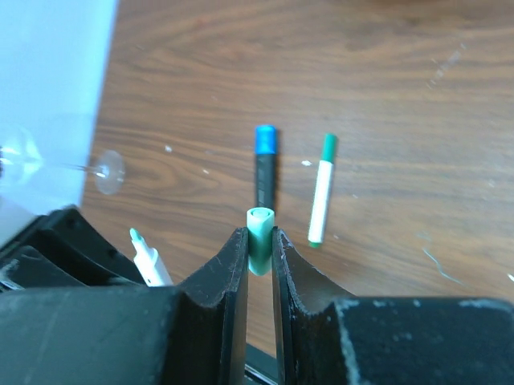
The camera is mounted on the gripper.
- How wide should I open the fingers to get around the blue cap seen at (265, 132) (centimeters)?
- ~2.4cm
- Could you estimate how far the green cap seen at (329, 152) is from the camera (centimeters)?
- ~33.7cm
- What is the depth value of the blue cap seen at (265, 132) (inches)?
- ~14.6in
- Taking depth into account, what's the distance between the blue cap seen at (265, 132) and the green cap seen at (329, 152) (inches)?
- ~3.2in
